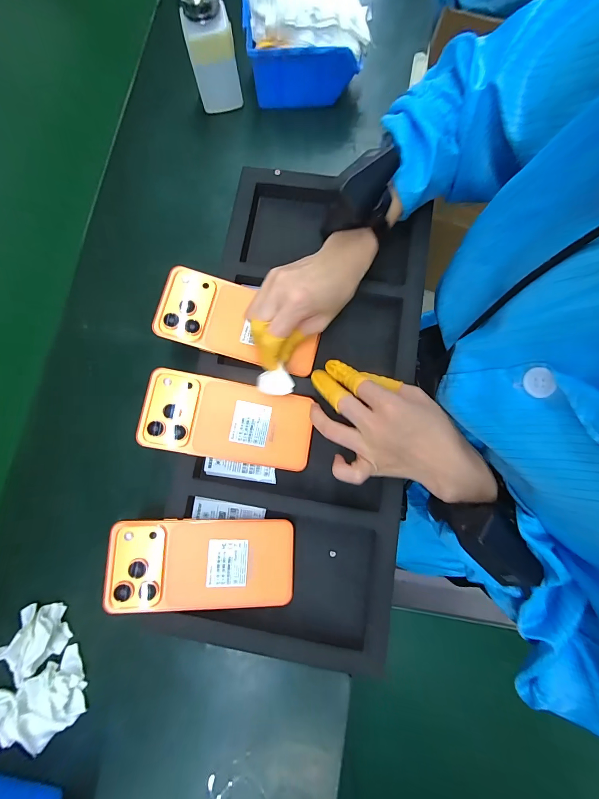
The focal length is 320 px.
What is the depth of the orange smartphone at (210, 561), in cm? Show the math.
Edge pixels: (105, 567), (293, 566)
Physical size parallel to the image plane ≈ 17.1 cm
Size in the image = √((293 − 105)² + (567 − 566)²) = 188 px
Depth = focal length × physical size / size in the image = 320 × 17.1 / 188 = 29.1 cm
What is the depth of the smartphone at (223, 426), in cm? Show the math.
Edge pixels: (142, 405), (310, 436)
Physical size parallel to the image plane ≈ 16.8 cm
Size in the image = √((310 − 142)² + (436 − 405)²) = 171 px
Depth = focal length × physical size / size in the image = 320 × 16.8 / 171 = 31.4 cm
